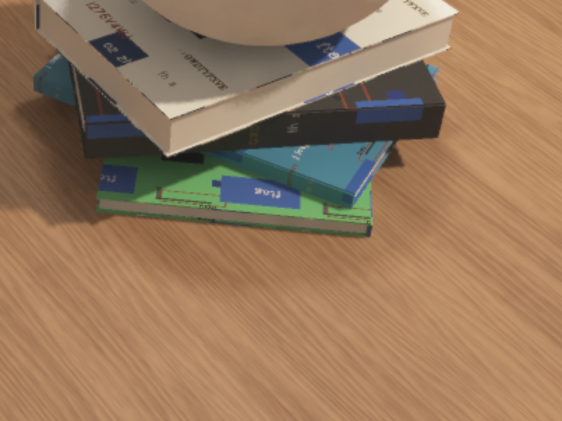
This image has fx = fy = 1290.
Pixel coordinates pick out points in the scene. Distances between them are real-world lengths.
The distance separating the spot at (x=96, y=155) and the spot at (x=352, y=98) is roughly 14.4 cm.
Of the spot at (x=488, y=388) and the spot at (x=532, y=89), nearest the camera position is the spot at (x=488, y=388).
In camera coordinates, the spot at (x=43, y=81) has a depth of 74.0 cm.
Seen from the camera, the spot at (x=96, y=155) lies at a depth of 68.9 cm.
